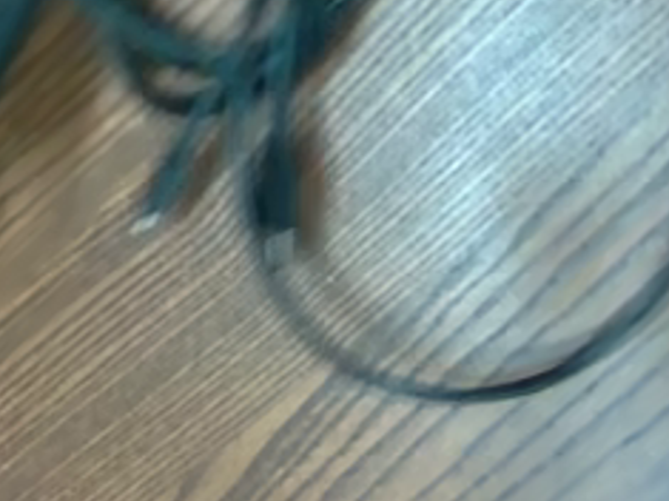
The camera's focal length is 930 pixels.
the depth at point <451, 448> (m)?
0.31 m.
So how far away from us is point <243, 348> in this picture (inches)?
13 in.
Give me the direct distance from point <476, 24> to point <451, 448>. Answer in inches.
5 in.
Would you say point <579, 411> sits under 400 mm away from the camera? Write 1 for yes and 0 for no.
1
